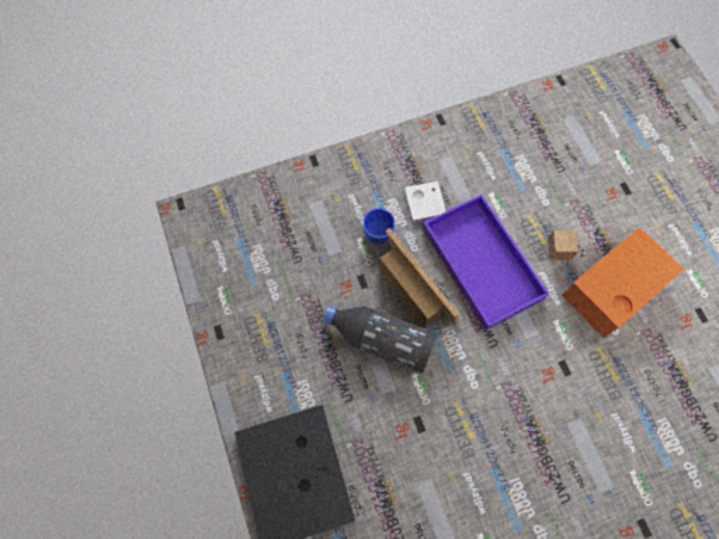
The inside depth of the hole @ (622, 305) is 0.007 m.
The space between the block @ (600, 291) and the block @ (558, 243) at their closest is 0.034 m.
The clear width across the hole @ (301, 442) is 0.018 m.
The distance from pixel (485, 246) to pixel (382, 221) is 0.183 m.
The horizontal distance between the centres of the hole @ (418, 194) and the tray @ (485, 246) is 0.165 m.
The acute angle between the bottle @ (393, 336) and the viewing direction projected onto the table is 67 deg.
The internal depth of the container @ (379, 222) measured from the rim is 0.036 m.
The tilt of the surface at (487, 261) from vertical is 90 deg.
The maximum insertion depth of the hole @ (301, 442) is 0.010 m.
